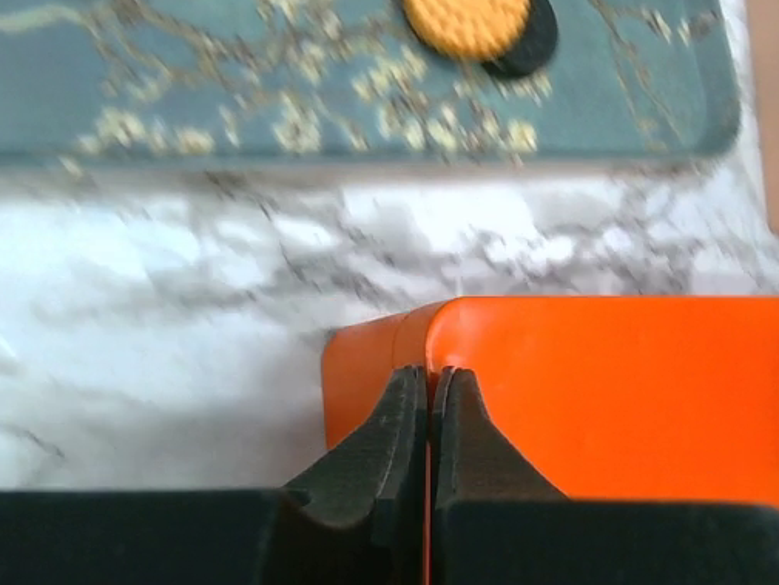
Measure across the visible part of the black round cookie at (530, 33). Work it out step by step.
Physical size: about 3.7 cm
Opposite edges: (509, 78), (547, 0)
Size in pixels = sqrt((547 - 509)^2 + (78 - 0)^2) = 87 px
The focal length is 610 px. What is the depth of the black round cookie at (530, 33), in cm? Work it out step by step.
Depth = focal length * physical size / size in pixels = 610 * 3.7 / 87 = 25.9 cm
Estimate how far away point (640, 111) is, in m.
0.301
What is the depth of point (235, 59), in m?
0.185
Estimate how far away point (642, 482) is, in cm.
17.8
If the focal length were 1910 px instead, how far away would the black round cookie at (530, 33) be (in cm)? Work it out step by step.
Depth = focal length * physical size / size in pixels = 1910 * 3.7 / 87 = 81.2 cm
